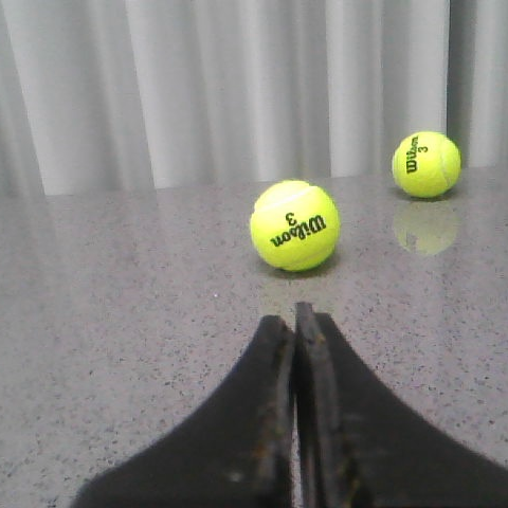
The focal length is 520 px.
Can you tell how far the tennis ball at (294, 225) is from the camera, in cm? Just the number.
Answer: 36.3
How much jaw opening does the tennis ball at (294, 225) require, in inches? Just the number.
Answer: 2.6
